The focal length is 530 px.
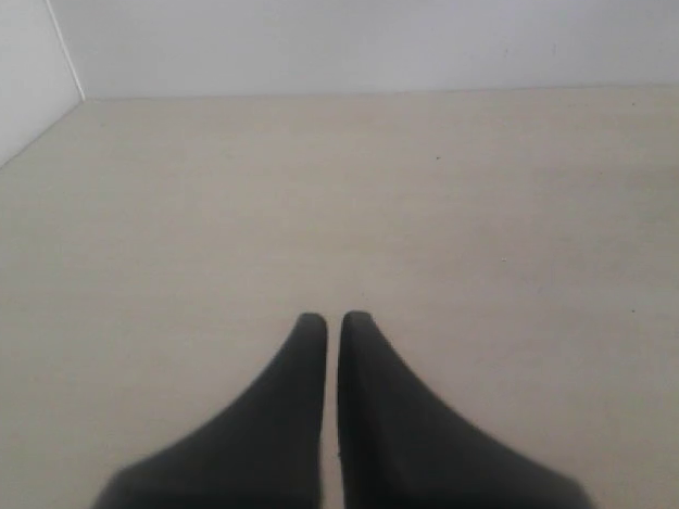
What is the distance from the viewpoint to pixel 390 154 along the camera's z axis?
0.517 metres

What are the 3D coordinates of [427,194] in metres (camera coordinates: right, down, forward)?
(0.075, -0.051, 0.456)

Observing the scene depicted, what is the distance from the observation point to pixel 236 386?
1.041 ft

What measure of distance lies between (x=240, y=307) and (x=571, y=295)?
21.9 centimetres

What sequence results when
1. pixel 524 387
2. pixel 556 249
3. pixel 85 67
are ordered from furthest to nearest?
pixel 85 67, pixel 556 249, pixel 524 387

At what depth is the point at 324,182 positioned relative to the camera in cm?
48.7

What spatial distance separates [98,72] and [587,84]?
1.909ft

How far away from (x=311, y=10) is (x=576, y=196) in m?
0.347

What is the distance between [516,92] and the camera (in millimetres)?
602

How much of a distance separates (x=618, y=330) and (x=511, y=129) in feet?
0.886

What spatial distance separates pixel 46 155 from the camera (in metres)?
0.582

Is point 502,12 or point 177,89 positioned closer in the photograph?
point 502,12

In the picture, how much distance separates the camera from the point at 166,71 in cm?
64.2

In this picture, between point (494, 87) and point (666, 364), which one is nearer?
point (666, 364)

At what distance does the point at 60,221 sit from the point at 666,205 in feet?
1.645

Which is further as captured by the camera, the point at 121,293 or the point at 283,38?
the point at 283,38

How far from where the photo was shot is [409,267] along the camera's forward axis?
1.264 ft

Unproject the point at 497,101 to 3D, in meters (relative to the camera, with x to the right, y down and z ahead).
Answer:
(0.175, -0.170, 0.589)

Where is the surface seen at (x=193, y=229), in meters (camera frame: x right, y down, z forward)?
(-0.122, -0.021, 0.448)

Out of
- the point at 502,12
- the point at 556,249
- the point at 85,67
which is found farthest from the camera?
the point at 85,67

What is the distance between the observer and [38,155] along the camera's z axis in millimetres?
583

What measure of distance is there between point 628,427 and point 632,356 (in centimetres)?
4.9

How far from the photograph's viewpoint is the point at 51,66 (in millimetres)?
612
